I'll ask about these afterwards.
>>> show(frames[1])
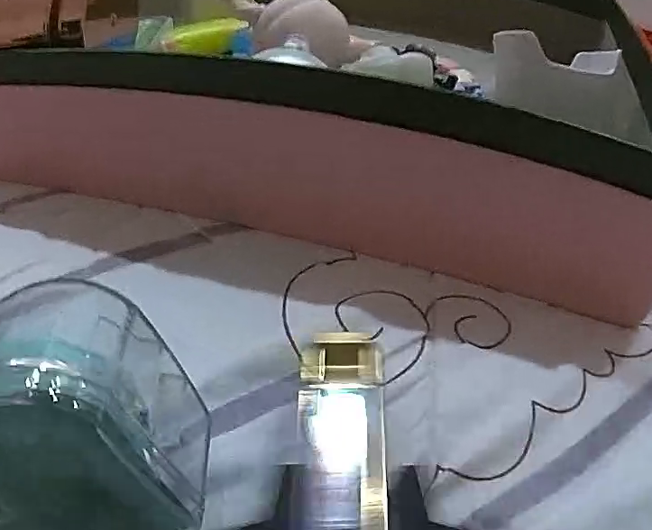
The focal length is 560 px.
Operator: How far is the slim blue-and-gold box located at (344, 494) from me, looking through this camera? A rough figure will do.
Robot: The range from the camera to the slim blue-and-gold box located at (344, 494) is 0.10 m.
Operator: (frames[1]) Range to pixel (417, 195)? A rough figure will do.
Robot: In camera coordinates, pixel (417, 195) has a depth of 0.15 m.
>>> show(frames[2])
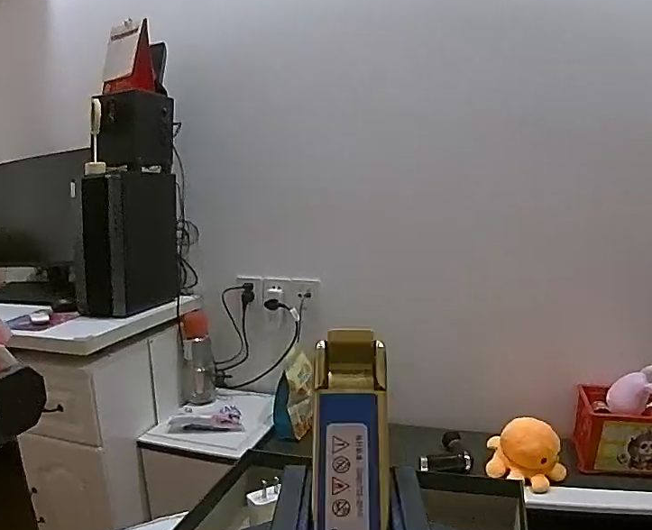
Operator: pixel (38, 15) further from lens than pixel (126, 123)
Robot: Yes.
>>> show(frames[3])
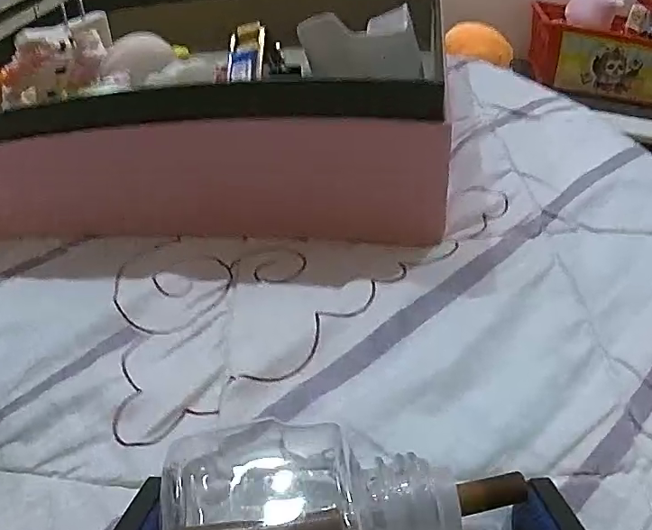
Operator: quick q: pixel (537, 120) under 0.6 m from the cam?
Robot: Yes.
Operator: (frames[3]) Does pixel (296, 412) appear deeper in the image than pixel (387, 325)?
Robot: No.
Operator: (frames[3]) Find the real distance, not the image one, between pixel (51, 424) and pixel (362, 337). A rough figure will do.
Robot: Measured in 3D, the distance from pixel (51, 424) to pixel (362, 337) is 0.09 m.
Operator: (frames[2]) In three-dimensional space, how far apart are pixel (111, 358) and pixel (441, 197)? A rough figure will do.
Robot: The actual distance between pixel (111, 358) and pixel (441, 197) is close to 0.90 m.
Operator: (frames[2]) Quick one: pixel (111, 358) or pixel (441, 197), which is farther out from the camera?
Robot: Comparing pixel (111, 358) and pixel (441, 197), the more distant object is pixel (441, 197).
